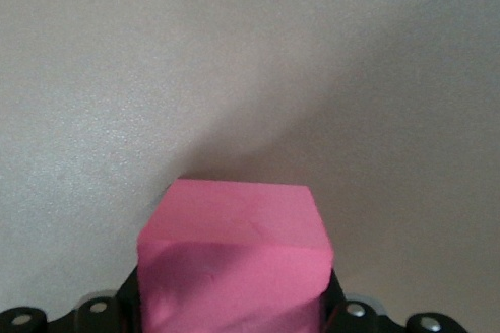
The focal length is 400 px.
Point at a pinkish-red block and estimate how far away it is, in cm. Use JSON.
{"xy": [236, 254], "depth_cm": 11.8}
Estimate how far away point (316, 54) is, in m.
0.17
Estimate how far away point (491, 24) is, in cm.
16.3
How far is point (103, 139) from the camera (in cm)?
17.2
